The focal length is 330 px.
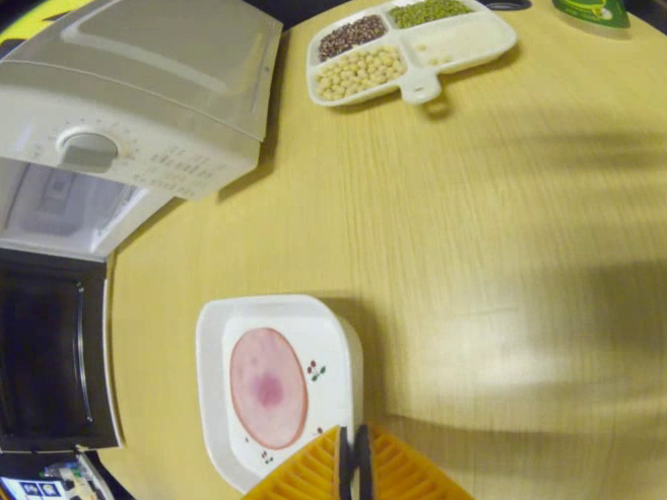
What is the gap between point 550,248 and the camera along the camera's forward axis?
127 mm

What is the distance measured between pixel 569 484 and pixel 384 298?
0.15 meters

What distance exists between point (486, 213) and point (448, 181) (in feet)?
0.10

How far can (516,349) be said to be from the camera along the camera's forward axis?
0.406ft

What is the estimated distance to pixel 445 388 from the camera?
137 millimetres

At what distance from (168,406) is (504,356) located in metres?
0.34

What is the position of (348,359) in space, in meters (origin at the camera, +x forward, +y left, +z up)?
(0.136, -0.007, -0.055)

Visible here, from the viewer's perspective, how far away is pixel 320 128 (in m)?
0.23

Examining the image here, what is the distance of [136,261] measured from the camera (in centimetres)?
39.9

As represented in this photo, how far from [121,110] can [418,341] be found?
224 mm

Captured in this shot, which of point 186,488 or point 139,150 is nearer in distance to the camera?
point 139,150

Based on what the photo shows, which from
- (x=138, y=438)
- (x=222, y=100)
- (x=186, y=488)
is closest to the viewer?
(x=222, y=100)

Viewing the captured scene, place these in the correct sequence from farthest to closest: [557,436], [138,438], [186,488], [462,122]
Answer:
[138,438] → [186,488] → [462,122] → [557,436]

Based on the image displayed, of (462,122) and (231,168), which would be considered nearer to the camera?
(462,122)

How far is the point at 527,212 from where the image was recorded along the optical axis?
138mm

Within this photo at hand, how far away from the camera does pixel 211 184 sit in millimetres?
246

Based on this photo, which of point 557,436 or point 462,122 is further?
point 462,122

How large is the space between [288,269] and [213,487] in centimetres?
25.8

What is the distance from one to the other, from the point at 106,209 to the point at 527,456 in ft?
1.88

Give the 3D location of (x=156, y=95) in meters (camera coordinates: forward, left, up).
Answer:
(0.165, 0.113, 0.120)

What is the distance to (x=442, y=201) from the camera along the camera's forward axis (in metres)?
0.17

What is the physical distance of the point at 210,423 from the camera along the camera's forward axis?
19.8 centimetres

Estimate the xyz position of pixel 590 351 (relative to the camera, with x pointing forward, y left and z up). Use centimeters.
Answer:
(10.3, -11.4, -4.5)
